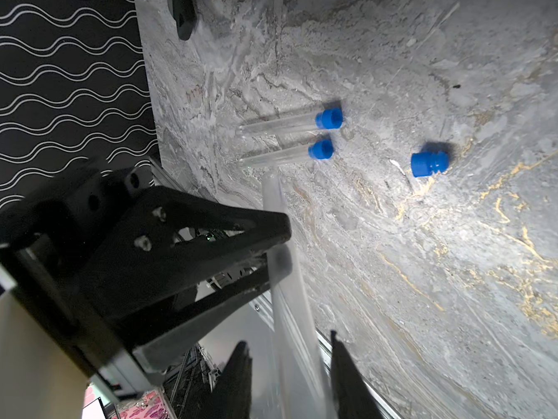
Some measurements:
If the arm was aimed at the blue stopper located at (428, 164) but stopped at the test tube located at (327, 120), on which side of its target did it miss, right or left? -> left
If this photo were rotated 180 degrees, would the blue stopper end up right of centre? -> no
